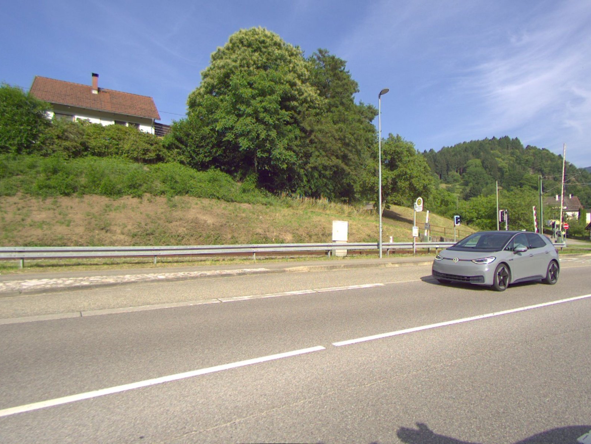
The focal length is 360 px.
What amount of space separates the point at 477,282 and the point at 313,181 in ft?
85.3

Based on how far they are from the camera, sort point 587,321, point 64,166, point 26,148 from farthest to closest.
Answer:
point 26,148
point 64,166
point 587,321

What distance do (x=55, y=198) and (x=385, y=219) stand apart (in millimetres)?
30449

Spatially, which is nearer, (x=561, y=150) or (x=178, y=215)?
(x=178, y=215)

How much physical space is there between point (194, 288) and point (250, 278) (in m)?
2.12

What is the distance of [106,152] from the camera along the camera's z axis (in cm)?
2851

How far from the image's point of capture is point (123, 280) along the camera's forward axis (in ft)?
29.9

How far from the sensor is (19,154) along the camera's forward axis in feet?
80.6

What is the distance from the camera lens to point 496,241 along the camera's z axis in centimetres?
1184

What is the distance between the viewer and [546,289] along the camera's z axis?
9637 millimetres

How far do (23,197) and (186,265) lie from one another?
15.8 m

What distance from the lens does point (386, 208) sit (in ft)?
163

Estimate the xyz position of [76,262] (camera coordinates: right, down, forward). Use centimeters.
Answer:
(-715, 127, 1159)

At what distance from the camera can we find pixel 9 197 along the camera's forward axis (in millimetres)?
21076

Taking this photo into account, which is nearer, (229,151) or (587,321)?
(587,321)

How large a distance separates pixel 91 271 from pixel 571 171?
42778 millimetres

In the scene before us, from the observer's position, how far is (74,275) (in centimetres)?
913

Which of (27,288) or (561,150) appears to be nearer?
(27,288)

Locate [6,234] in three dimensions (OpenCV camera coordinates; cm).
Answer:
(-1534, 61, 1873)

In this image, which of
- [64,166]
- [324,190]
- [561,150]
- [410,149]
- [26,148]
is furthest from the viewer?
[561,150]

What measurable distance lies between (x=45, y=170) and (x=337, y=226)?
19789 millimetres

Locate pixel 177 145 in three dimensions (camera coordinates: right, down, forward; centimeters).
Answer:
(-1018, -628, 3099)

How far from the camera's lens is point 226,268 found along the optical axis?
1137 cm
